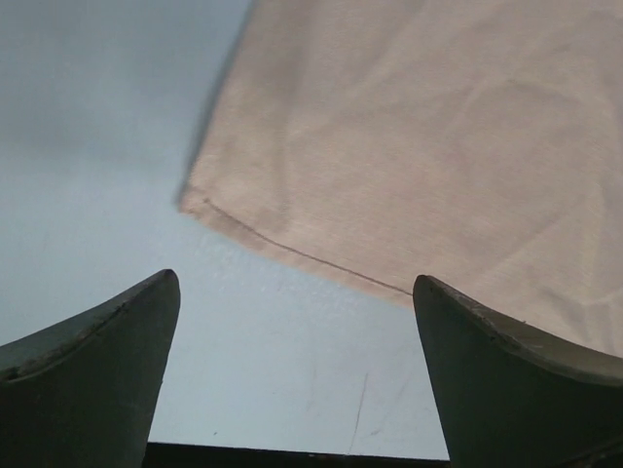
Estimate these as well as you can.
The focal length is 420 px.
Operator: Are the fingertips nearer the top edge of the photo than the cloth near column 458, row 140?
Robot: no
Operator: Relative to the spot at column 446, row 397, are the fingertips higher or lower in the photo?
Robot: higher
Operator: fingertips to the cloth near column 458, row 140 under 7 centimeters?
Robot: no
